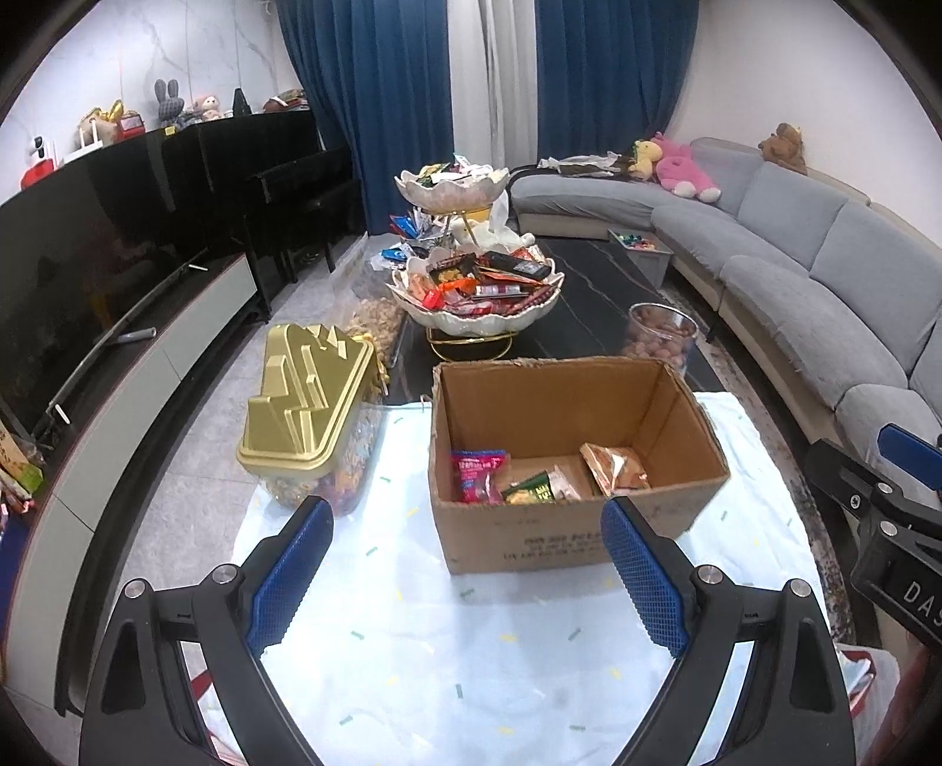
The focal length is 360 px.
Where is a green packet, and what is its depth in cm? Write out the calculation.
Location: (531, 490)
Edge pixels: (503, 499), (550, 486)
Size in the image = √((550 - 503)² + (499 - 486)²) = 49 px
Physical size ≈ 5.0 cm
Depth = focal length × physical size / size in the image = 360 × 5.0 / 49 = 36.7 cm
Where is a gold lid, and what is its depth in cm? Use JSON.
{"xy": [315, 368], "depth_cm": 35.5}
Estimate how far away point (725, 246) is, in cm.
104.7
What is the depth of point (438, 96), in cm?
173.9
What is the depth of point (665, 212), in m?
1.43
